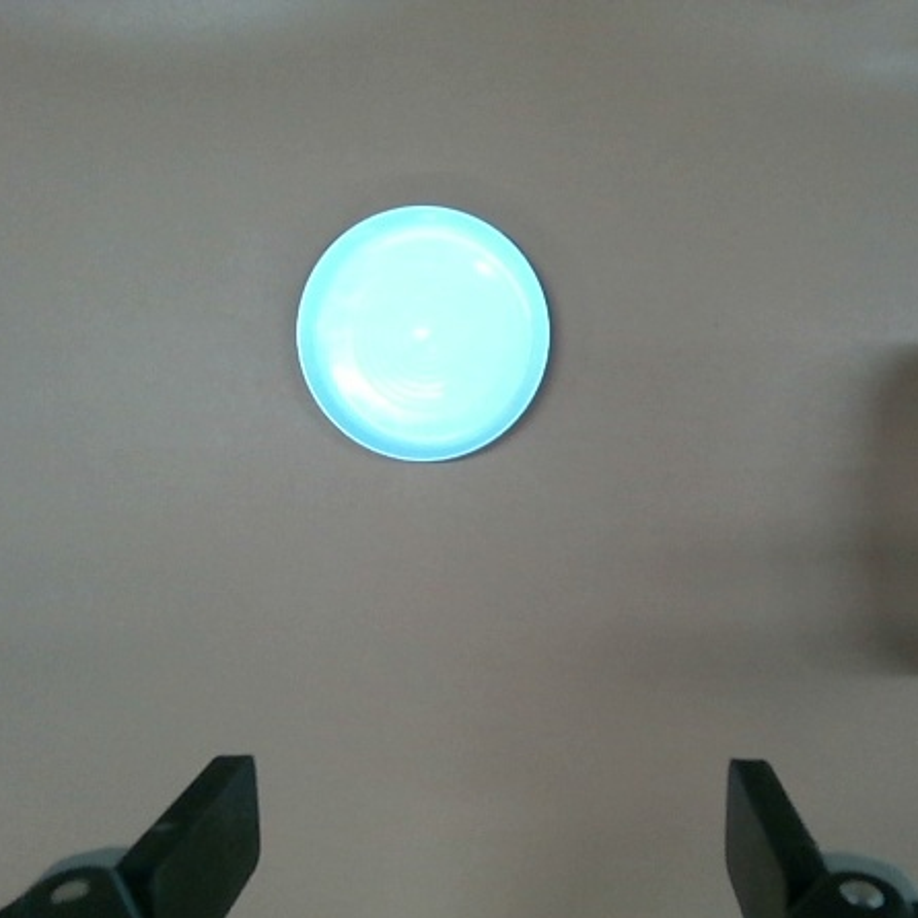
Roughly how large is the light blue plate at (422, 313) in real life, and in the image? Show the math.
Actual size ≈ 18.5 cm
Edges: (422, 206), (422, 460)
Size in pixels = 460 − 206 = 254 px
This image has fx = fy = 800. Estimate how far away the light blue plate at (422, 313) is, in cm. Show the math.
Depth = focal length × actual size / size in pixels = 800 × 18.5 / 254 = 58.3 cm
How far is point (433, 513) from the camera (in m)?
0.61
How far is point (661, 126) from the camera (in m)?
0.59
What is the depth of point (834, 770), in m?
0.62
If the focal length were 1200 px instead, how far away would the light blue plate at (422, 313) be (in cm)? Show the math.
Depth = focal length × actual size / size in pixels = 1200 × 18.5 / 254 = 87.4 cm
